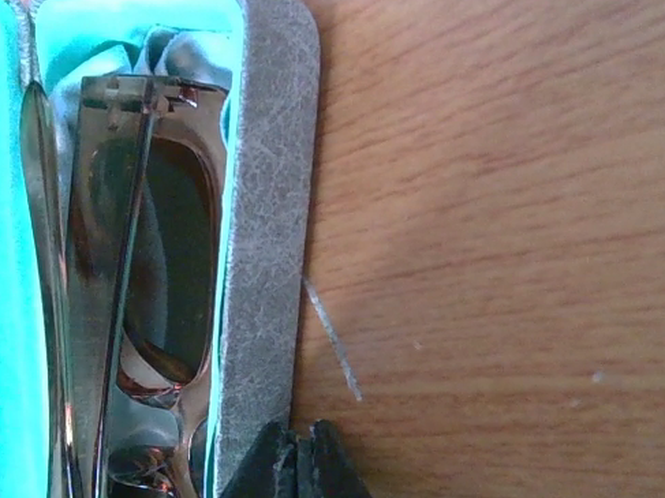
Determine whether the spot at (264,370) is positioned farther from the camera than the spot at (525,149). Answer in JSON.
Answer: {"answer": true}
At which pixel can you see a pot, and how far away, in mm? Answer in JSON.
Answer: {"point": null, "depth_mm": null}
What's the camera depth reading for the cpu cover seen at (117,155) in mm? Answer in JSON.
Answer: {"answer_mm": null}
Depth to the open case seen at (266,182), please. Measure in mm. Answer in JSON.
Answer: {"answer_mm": 77}
